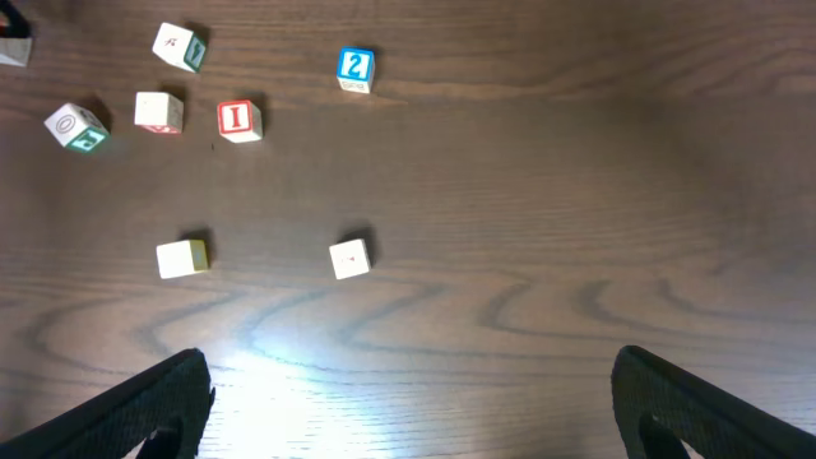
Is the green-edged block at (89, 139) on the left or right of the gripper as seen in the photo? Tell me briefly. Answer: Confirmed: left.
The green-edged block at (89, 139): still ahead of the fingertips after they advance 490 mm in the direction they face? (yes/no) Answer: No
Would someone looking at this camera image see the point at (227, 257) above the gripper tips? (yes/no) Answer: Yes.
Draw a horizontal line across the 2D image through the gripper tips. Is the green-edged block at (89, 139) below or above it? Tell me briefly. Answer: The green-edged block at (89, 139) appears above the gripper tips in the 2D image.
